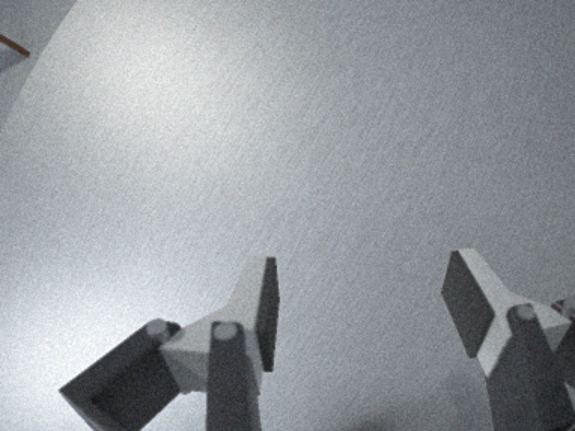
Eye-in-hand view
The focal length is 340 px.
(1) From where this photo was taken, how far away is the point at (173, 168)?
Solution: 0.23 m
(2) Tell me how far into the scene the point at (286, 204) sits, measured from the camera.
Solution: 0.21 m
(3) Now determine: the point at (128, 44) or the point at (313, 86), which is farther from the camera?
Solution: The point at (128, 44)
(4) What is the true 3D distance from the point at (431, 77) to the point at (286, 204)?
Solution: 0.13 m
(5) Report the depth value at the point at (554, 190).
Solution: 0.18 m
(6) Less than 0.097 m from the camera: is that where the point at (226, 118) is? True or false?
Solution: False
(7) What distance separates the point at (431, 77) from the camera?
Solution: 0.20 m
